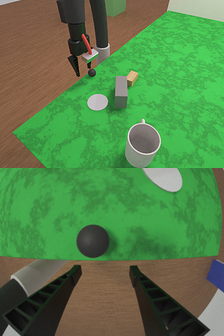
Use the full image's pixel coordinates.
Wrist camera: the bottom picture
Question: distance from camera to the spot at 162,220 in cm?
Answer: 11.6 cm

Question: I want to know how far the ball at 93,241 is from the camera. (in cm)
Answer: 8.4 cm

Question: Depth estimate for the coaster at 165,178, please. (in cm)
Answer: 9.1 cm

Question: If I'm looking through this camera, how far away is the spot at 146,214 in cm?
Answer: 11.4 cm

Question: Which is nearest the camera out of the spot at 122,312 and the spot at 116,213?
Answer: The spot at 116,213

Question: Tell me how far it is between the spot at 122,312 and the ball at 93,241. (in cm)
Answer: 147.2 cm

